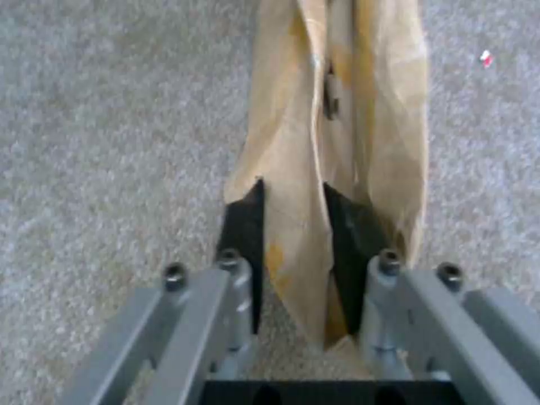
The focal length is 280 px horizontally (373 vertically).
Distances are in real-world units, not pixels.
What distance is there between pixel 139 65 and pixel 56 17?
0.192ft

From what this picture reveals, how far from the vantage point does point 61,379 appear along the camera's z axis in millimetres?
126

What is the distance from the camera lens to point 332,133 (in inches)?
5.54

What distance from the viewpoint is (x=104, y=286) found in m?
0.137

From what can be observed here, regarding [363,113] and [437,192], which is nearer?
[363,113]

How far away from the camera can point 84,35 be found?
0.562 feet

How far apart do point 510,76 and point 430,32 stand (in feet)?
0.212

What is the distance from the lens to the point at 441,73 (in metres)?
0.197

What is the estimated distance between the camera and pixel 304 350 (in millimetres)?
143

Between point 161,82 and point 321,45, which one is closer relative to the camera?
point 321,45

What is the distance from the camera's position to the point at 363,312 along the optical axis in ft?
0.296

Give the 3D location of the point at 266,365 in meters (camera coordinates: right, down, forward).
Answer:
(-0.002, 0.062, 0.139)

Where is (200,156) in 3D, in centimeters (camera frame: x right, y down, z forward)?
(-4.1, -2.0, 16.0)

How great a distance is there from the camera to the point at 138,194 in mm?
151

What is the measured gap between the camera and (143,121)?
0.530 ft

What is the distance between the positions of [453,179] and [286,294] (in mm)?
131

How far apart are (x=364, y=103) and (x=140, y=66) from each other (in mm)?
135

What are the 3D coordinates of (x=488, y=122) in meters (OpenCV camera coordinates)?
(0.154, -0.042, 0.191)

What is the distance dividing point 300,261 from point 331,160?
4.4cm

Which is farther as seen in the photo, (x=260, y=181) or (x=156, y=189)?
(x=156, y=189)

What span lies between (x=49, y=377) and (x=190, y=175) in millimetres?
97
